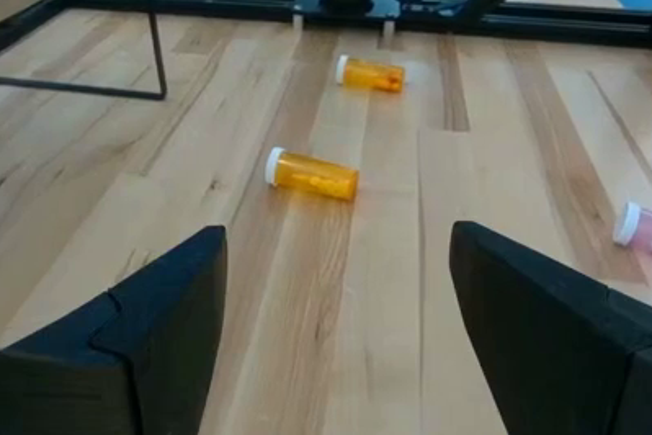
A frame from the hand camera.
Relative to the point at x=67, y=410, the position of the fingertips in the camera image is higher.
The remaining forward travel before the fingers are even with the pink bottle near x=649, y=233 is 0.193 m.
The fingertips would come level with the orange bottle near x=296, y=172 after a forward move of 0.249 m.
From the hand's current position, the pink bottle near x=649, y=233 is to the right.
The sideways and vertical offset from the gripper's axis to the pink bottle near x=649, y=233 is 0.212 m right and 0.100 m down.
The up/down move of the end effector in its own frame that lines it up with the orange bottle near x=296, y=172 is 0.083 m down.
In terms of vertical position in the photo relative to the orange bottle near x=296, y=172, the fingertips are further down.
